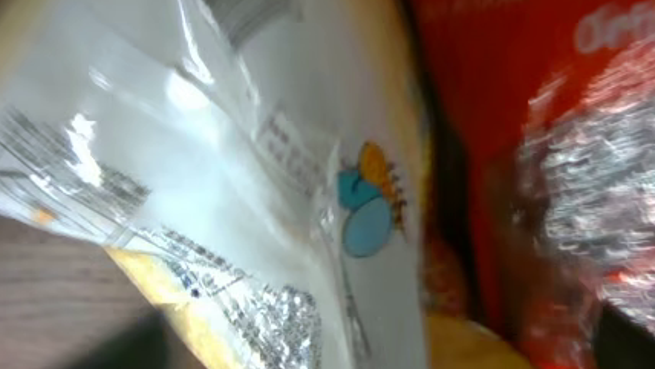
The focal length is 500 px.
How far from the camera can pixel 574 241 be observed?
10.9 centimetres

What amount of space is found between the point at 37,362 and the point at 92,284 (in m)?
0.050

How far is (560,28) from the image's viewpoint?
85 mm

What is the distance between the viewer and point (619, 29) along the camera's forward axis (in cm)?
8.2

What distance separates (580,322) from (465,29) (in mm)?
78

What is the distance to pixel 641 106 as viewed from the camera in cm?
8.8

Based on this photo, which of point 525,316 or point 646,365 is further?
point 525,316

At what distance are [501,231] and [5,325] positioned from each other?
0.183 metres

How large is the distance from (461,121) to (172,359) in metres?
0.073

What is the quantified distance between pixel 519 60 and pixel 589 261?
0.171ft

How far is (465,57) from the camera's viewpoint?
0.316 feet

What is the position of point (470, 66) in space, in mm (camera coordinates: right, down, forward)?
(29, -24, 97)

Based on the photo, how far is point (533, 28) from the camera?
0.285ft

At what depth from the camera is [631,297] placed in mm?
113

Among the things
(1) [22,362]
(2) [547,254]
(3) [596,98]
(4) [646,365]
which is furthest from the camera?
(1) [22,362]

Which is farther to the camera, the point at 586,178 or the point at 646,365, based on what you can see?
the point at 586,178

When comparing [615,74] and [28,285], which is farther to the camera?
[28,285]

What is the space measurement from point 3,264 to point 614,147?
0.192m

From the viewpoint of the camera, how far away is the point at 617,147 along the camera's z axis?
0.094m

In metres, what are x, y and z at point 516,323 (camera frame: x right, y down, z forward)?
(0.048, 0.035, 0.123)

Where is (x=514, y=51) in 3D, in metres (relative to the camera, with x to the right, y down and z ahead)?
(0.036, -0.025, 0.090)

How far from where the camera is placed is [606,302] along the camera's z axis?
0.115 meters

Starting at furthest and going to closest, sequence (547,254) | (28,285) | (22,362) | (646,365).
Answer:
(22,362)
(28,285)
(547,254)
(646,365)
